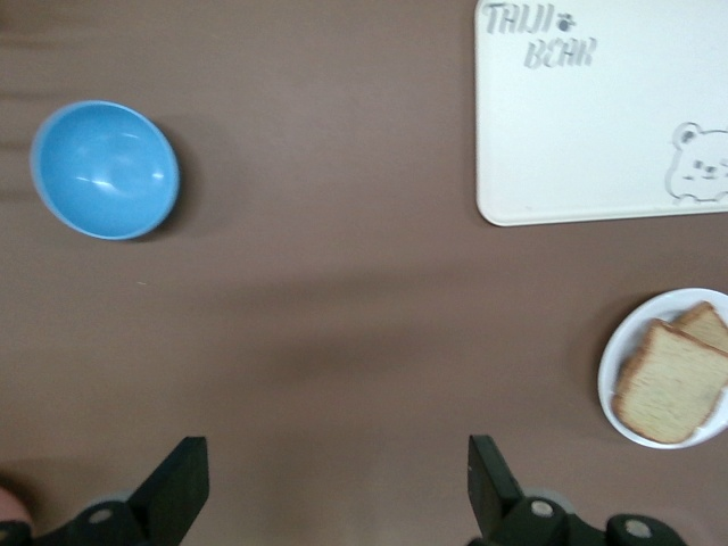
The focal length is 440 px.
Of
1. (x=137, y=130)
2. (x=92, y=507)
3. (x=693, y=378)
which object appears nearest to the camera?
(x=92, y=507)

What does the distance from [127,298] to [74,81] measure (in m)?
0.239

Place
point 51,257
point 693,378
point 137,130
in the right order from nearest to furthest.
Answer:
point 137,130, point 51,257, point 693,378

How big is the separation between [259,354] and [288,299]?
77mm

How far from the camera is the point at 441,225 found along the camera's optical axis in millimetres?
528

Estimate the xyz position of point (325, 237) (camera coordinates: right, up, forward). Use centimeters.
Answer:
(-4.9, 4.8, 51.7)

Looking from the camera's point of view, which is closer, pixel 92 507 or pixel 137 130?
pixel 92 507

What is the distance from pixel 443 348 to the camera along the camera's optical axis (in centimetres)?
55.8

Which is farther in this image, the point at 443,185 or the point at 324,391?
the point at 324,391

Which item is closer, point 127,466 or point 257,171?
point 257,171

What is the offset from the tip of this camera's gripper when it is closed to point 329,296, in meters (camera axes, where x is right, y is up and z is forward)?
(-0.036, 0.040, 0.367)

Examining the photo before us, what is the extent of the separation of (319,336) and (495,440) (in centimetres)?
27.9

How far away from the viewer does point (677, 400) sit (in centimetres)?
54.1

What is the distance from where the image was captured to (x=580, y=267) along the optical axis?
0.555 meters

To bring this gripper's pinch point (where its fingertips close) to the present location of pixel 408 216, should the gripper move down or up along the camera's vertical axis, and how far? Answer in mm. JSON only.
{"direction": "up", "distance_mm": 135}

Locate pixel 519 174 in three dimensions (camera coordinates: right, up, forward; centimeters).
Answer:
(18.1, 12.3, 52.4)

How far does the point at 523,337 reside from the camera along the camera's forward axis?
1.854ft

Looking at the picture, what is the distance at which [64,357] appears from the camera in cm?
51.6

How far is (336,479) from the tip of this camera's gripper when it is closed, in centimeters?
46.3

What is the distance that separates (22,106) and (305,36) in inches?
12.11

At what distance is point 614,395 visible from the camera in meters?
0.568

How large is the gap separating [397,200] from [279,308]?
0.190m

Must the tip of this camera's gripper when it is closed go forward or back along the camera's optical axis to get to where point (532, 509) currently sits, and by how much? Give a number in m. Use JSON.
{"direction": "back", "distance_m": 0.061}

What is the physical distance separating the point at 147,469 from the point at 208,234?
31.0 cm

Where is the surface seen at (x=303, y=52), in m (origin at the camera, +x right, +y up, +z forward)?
(-0.070, 0.245, 0.476)

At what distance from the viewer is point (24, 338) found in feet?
1.665

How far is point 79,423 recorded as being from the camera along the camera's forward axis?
533 millimetres
